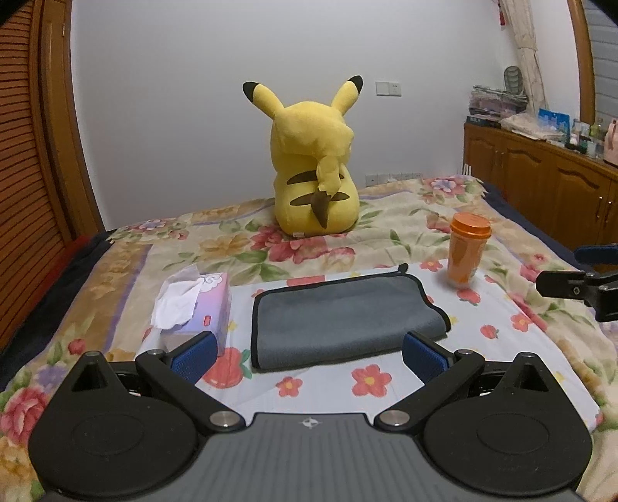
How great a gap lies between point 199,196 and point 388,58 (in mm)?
1443

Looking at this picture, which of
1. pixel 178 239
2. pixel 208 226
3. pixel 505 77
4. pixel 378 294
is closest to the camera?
pixel 378 294

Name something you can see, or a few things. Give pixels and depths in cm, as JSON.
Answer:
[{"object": "yellow plush toy", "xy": [313, 166], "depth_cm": 68.6}, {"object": "wooden cabinet", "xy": [541, 182], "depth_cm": 109.1}, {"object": "orange lidded cup", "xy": [466, 251], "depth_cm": 45.7}, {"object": "pink tissue box", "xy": [193, 309], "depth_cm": 40.3}, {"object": "floral bed sheet", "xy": [386, 386], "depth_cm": 34.0}]

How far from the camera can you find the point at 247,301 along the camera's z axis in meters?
0.514

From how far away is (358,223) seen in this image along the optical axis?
0.812 meters

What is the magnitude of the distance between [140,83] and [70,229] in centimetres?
111.7

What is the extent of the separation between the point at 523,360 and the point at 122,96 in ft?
6.376

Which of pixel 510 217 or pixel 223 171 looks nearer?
pixel 510 217

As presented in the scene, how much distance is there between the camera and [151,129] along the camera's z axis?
4.443 feet

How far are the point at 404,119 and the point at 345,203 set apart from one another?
124.1 centimetres

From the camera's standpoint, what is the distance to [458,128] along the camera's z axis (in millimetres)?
1623

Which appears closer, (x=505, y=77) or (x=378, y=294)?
(x=378, y=294)

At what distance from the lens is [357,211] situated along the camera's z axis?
77.6 cm

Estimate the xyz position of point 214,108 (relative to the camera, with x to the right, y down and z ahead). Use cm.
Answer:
(-55.3, -89.8, 137.6)

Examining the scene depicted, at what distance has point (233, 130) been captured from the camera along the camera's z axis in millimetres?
1464

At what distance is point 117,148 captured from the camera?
1352 millimetres

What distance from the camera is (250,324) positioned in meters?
0.462

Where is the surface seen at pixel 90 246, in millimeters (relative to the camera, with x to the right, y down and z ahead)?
(-682, -63, 690)
